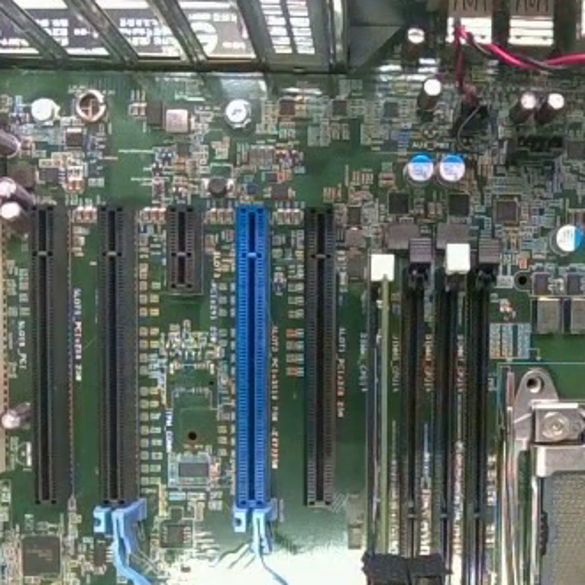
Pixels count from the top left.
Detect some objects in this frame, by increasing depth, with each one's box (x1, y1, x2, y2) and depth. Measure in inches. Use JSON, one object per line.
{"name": "black PCIe slot", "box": [398, 260, 429, 557], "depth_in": 8.0}
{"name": "black PCIe slot", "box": [166, 203, 205, 295], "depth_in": 8.0}
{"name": "black PCIe slot", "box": [30, 205, 74, 504], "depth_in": 8.1}
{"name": "black PCIe slot", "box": [99, 207, 140, 504], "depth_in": 8.2}
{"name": "black PCIe slot", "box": [304, 207, 338, 505], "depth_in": 8.3}
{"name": "blue PCIe slot", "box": [233, 205, 272, 544], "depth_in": 8.3}
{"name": "black PCIe slot", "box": [431, 269, 461, 569], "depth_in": 8.5}

